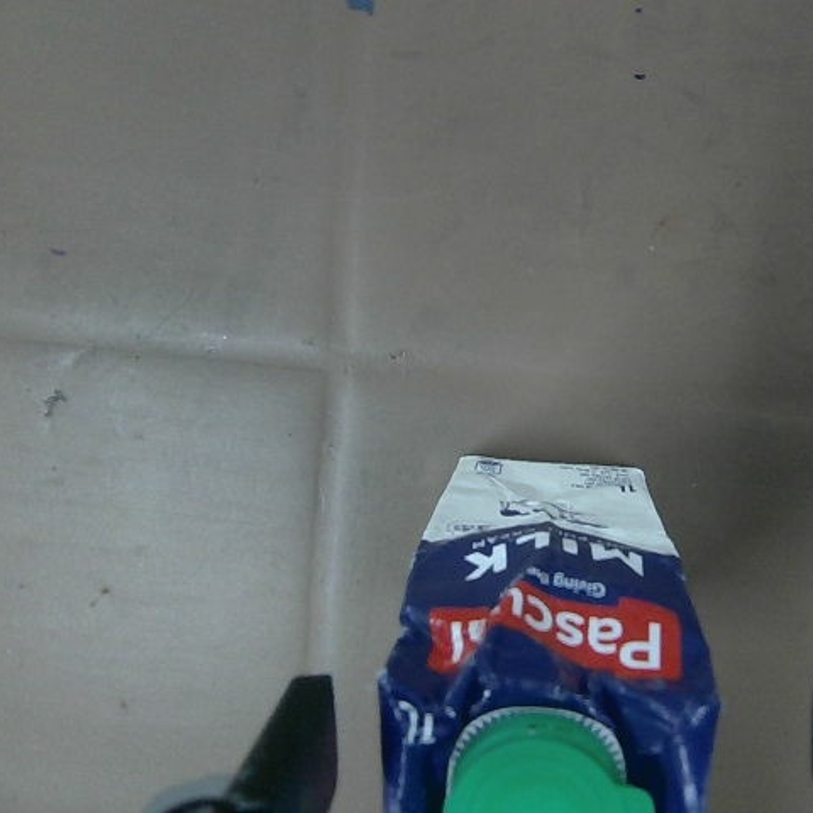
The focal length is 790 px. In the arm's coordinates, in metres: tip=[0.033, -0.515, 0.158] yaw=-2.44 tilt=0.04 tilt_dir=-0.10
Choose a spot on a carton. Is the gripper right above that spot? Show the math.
Carton: pixel (551, 678)
Going straight down, the gripper lands at: (570, 692)
Gap right in the picture ≈ -0.004 m
Gap up in the picture ≈ 0.010 m
Picture right, in the arm's axes = (cos(yaw), sin(yaw)) = (cos(-2.44), sin(-2.44)) = (-0.764, -0.645)
Picture up, in the arm's axes = (-sin(yaw), cos(yaw)) = (0.645, -0.764)
Move = gap right × picture right + gap up × picture up = -0.004 × (-0.764, -0.645) + 0.010 × (0.645, -0.764) = (0.010, -0.005) m
Goal = tip + move = (0.033, -0.515) + (0.010, -0.005) = (0.043, -0.520) m
Length of the move = √(0.010² + (-0.005)²) = 0.011 m
Lined up (within 0.02 m)? 0.011 < 0.02, so yes
